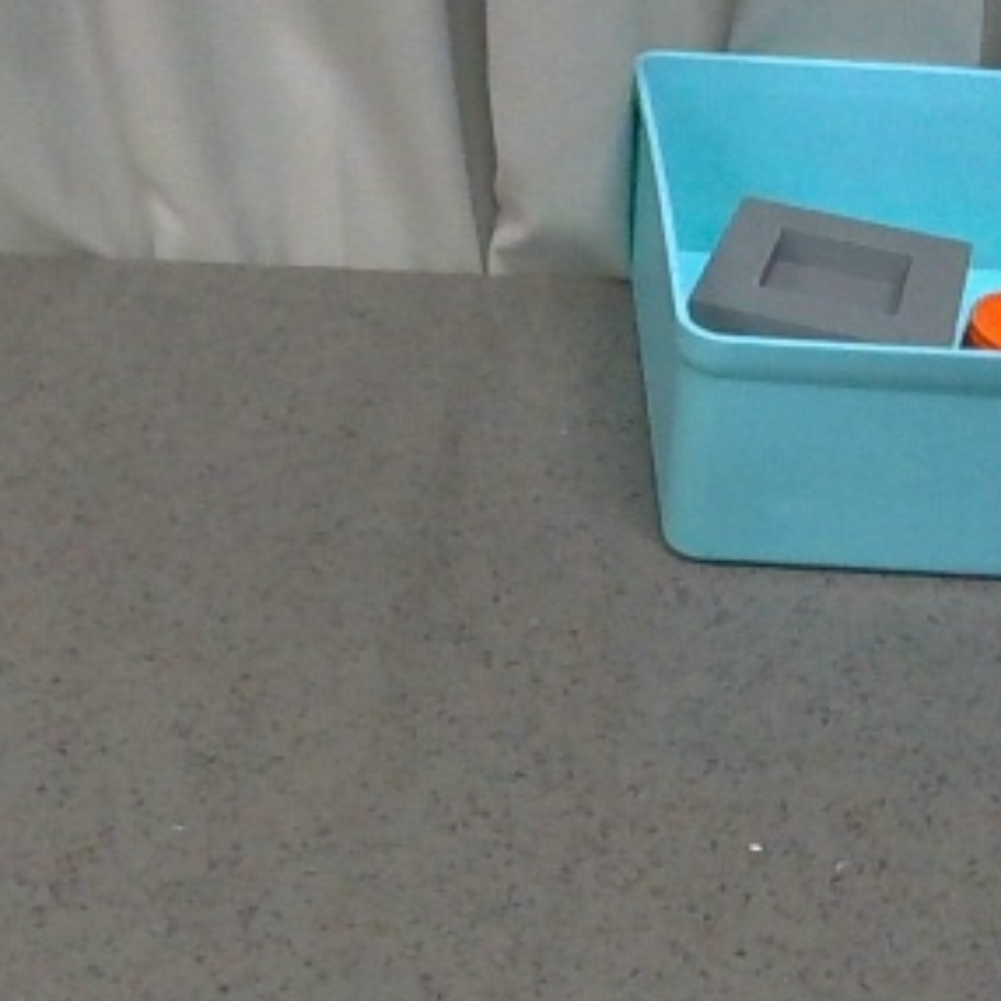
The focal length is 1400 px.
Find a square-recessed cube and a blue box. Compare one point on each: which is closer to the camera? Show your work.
Square-recessed cube: pixel (792, 271), depth ≈ 52.6 cm
Blue box: pixel (894, 456), depth ≈ 46.6 cm
Compare the depths: 46.6 < 52.6
Closer: blue box
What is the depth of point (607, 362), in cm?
61.6
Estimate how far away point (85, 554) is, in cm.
50.2
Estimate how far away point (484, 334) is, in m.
0.63
